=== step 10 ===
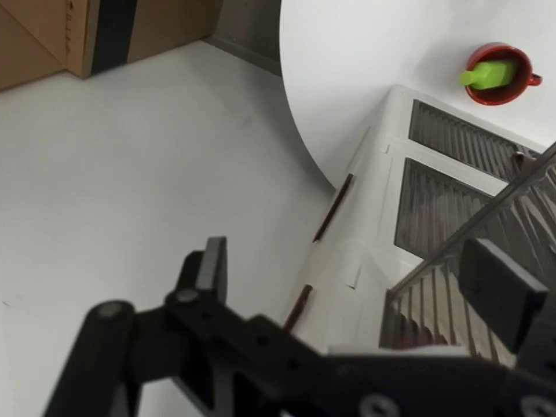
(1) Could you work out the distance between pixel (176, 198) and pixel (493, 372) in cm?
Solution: 77.7 centimetres
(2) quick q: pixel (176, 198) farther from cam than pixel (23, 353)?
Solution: Yes
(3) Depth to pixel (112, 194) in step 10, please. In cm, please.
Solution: 77.6 centimetres
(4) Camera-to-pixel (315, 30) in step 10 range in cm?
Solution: 80.5 centimetres
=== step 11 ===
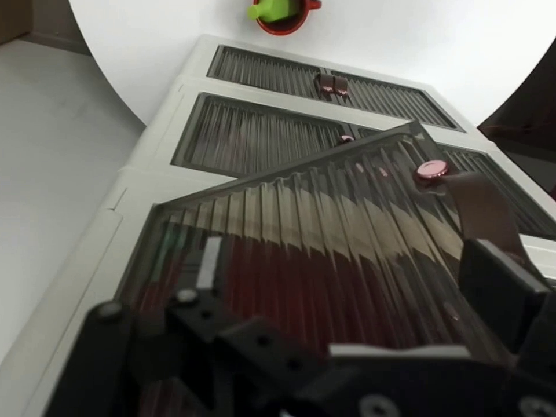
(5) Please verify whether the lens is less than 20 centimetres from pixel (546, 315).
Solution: Yes
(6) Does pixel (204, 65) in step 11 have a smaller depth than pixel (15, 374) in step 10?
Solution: No
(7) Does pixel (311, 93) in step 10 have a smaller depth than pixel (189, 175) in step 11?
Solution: No
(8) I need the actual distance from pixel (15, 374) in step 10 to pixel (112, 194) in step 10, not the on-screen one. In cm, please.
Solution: 36.5 centimetres
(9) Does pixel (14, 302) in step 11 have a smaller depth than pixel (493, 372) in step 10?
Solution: No
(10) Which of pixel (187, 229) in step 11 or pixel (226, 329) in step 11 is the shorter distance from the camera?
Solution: Pixel (226, 329) in step 11
